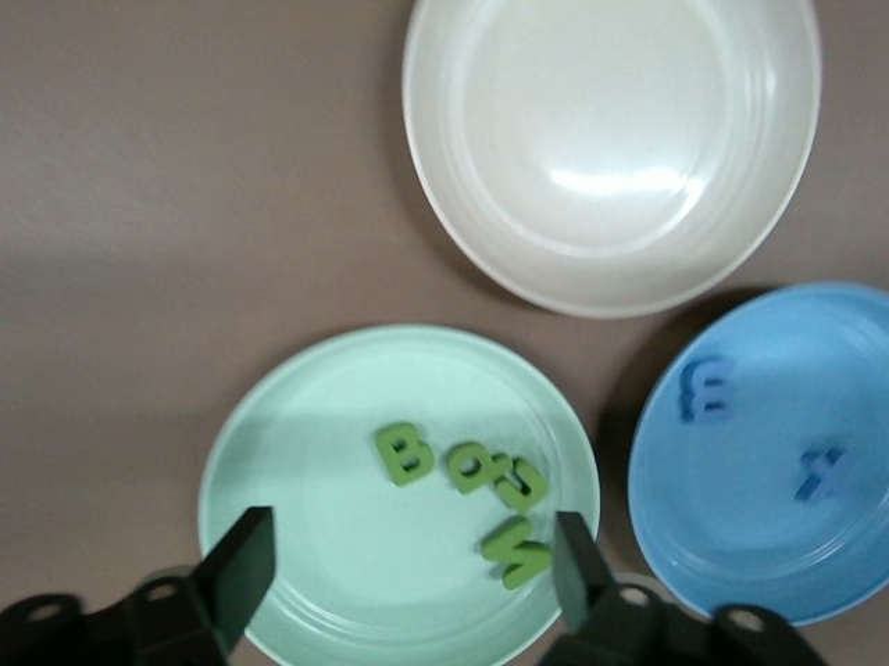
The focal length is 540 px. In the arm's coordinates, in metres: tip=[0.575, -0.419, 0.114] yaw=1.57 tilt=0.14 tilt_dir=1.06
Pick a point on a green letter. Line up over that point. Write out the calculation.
Green letter: at (409, 458)
Spot straight below the gripper: (402, 429)
Gap right in the picture ~ 0.003 m
Gap up in the picture ~ -0.017 m
Picture right, in the arm's axes = (cos(yaw), sin(yaw)) = (cos(1.57), sin(1.57)) = (0.001, 1.000)
Picture up, in the arm's axes = (-sin(yaw), cos(yaw)) = (-1.000, 0.001)
Move = gap right * picture right + gap up * picture up = 0.003 * (0.001, 1.000) + (-0.017) * (-1.000, 0.001) = (0.017, 0.003) m
Goal = tip + move = (0.575, -0.419) + (0.017, 0.003) = (0.592, -0.416) m
Distance to move = sqrt(0.017**2 + 0.003**2) = 0.017 m
Lined up before the move (within 0.02 m)? 0.017 < 0.02, so yes
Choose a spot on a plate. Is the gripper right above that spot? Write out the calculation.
Plate: at (609, 151)
Spot straight below the gripper: (402, 429)
Gap right in the picture ~ 0.106 m
Gap up in the picture ~ 0.136 m
Picture right, in the arm's axes = (cos(yaw), sin(yaw)) = (cos(1.57), sin(1.57)) = (0.001, 1.000)
Picture up, in the arm's axes = (-sin(yaw), cos(yaw)) = (-1.000, 0.001)
Move = gap right * picture right + gap up * picture up = 0.106 * (0.001, 1.000) + 0.136 * (-1.000, 0.001) = (-0.136, 0.106) m
Goal = tip + move = (0.575, -0.419) + (-0.136, 0.106) = (0.439, -0.313) m
Distance to move = sqrt((-0.136)**2 + 0.106**2) = 0.172 m
Lined up (within 0.02 m)? 0.172 >= 0.02, so no
